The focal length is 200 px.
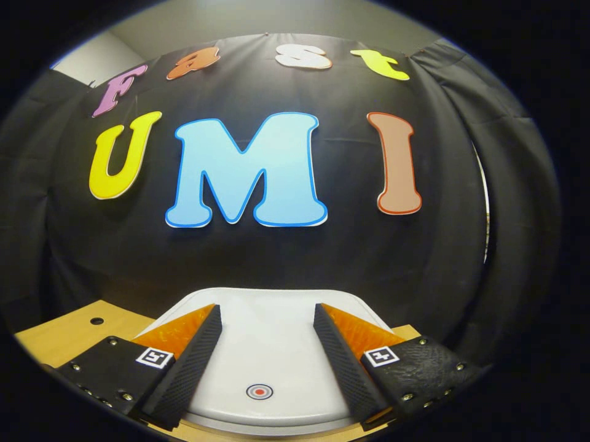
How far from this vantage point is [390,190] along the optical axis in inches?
16.61

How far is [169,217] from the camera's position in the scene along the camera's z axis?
375mm

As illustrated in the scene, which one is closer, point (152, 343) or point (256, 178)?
point (152, 343)

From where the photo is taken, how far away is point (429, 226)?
444mm

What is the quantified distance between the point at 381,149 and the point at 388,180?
0.284 ft

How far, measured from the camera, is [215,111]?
0.397 m

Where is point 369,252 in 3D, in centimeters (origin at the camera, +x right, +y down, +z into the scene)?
(17.8, 8.0, 43.2)

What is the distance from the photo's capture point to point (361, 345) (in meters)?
0.086

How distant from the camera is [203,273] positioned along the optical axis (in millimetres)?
403

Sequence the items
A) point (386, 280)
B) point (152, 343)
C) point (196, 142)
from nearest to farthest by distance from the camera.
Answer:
point (152, 343) < point (196, 142) < point (386, 280)

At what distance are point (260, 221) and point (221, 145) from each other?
0.215 m

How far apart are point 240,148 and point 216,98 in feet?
0.709

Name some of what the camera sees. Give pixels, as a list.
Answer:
- shut lid [265,344]

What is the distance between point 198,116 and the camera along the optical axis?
1.295ft

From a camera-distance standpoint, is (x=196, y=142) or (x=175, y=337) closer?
(x=175, y=337)

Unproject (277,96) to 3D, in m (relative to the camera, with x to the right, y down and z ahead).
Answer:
(-0.031, -0.366, 0.407)

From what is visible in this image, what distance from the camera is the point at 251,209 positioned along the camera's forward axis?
391 millimetres

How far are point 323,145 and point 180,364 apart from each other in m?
0.454
